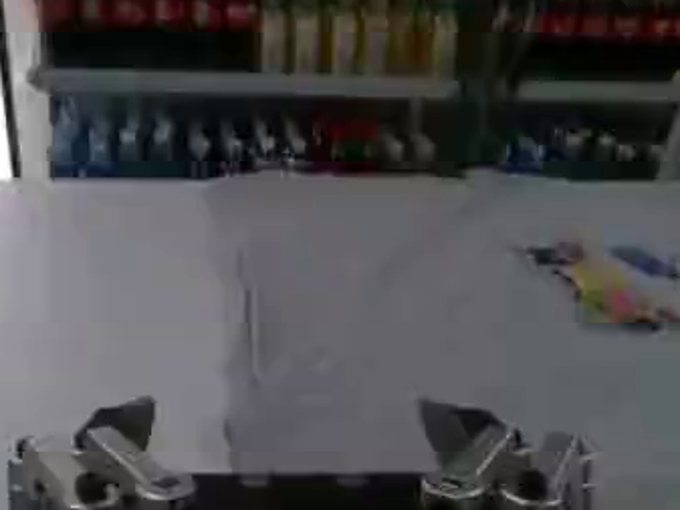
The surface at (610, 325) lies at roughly 0.50 m from the camera.
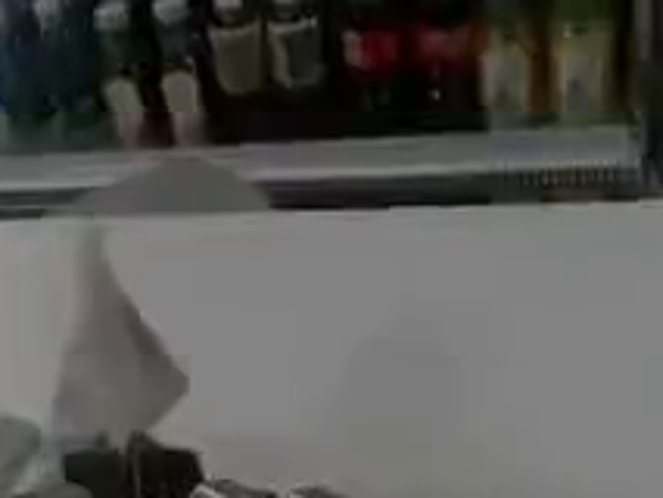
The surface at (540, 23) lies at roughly 1.12 m from the camera.
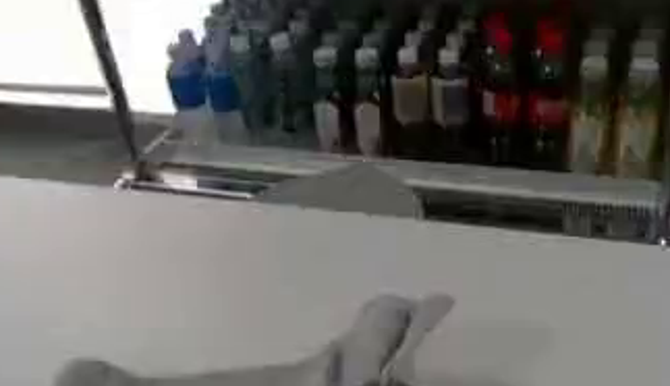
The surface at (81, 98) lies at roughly 2.32 m from the camera.
